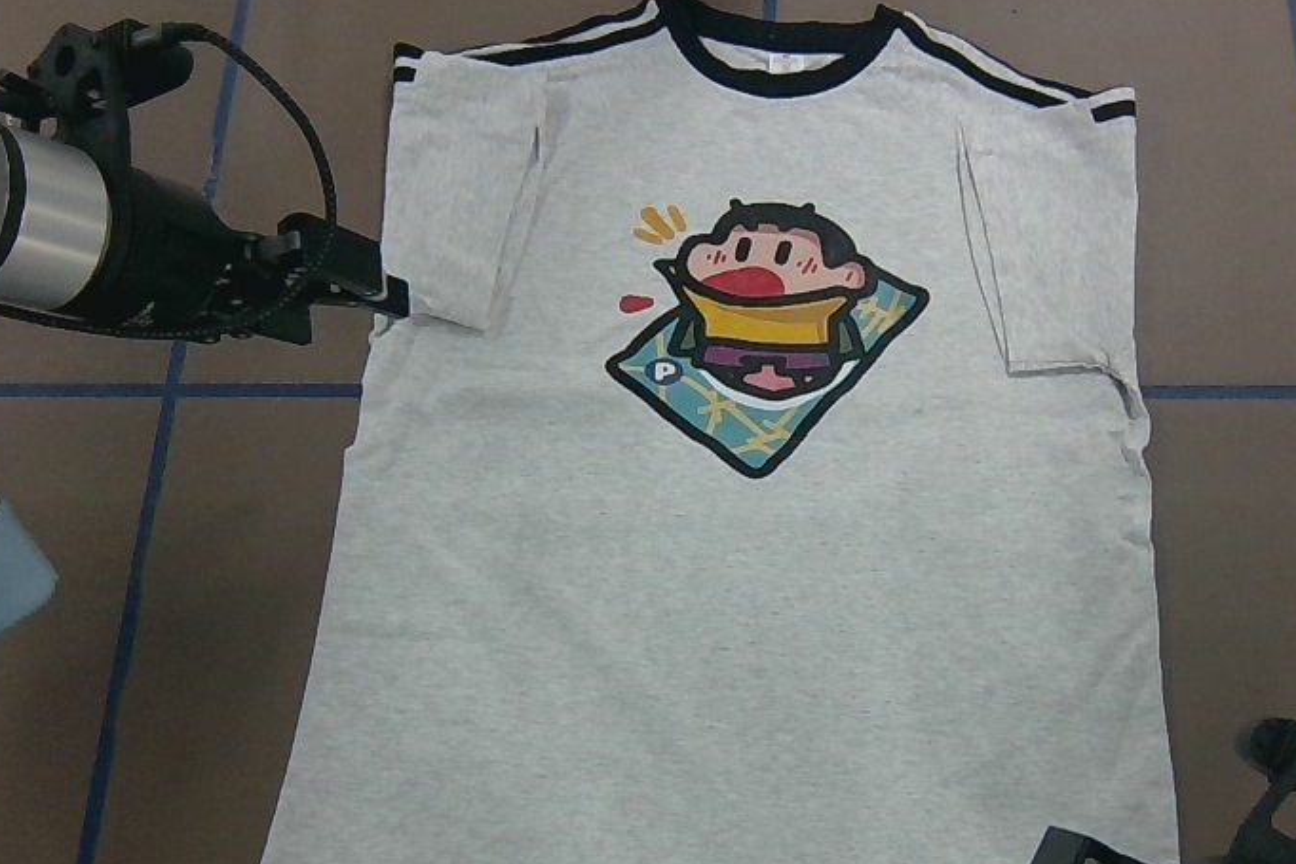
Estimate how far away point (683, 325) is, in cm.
91.1
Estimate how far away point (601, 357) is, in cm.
90.3
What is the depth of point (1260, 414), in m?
0.90
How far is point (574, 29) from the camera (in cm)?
100.3
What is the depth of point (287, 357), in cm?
90.1
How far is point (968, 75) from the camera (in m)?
0.98
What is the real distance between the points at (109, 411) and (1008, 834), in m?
0.65
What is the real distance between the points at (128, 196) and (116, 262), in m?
0.03
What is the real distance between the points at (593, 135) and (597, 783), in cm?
47.5
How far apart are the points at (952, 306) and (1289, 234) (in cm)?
24.9
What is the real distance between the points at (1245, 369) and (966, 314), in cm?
19.4
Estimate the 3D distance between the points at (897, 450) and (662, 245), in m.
0.23
